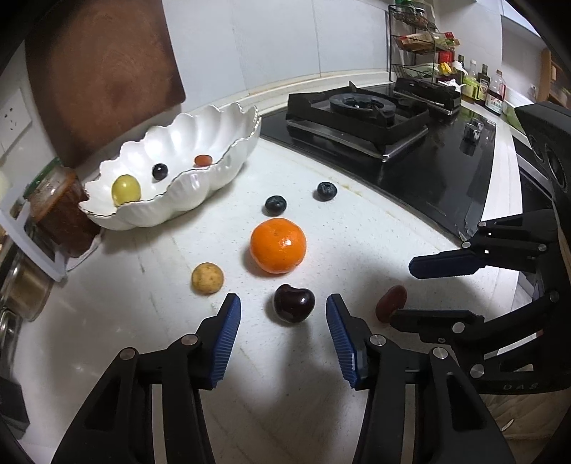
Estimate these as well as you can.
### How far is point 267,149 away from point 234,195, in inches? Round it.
~5in

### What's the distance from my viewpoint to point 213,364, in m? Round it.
Approximately 0.07m.

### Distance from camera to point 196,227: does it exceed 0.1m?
yep

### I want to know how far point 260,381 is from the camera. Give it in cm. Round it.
Point 260,381 sits about 13cm away.

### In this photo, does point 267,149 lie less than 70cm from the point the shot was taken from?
yep

